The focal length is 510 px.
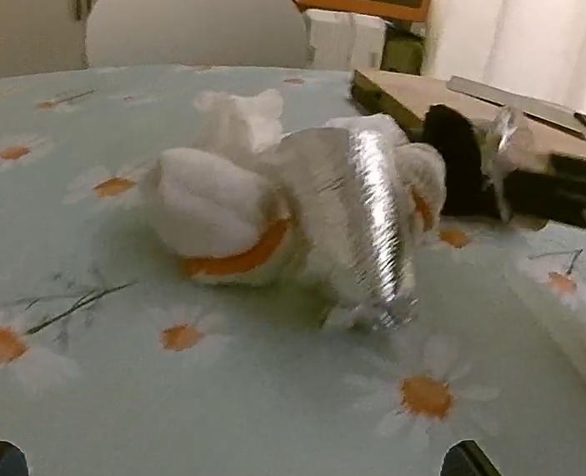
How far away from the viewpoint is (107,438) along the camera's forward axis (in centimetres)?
15.8

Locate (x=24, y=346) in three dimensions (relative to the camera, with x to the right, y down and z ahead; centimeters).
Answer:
(-10.8, 4.2, 18.5)

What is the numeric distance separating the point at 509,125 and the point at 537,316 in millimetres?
106

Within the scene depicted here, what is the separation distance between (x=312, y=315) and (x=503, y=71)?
3.993 ft

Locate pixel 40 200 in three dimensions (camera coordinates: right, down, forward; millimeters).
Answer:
(-147, -25, 277)

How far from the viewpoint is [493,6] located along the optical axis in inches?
46.95

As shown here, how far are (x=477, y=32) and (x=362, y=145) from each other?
126.9 cm

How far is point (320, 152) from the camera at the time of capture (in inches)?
8.37

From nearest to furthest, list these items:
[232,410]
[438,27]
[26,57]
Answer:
1. [232,410]
2. [26,57]
3. [438,27]

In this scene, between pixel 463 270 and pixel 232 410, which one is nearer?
pixel 232 410

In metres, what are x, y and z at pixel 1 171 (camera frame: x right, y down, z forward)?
(-0.192, -0.050, 0.303)

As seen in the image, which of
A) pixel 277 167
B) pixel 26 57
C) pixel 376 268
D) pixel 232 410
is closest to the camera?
pixel 232 410

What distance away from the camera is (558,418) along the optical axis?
0.199 metres

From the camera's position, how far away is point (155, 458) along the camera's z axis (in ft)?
0.509

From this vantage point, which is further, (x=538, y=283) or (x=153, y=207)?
(x=538, y=283)

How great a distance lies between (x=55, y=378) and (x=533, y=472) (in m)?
0.192

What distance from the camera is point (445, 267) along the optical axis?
281mm

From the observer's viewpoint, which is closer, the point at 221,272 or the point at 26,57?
the point at 221,272

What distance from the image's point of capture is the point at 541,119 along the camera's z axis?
539 mm

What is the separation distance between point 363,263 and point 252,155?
3.46 inches

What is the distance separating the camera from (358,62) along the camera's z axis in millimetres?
1403

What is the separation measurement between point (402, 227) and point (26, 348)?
0.542ft

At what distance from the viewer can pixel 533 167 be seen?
0.704 feet
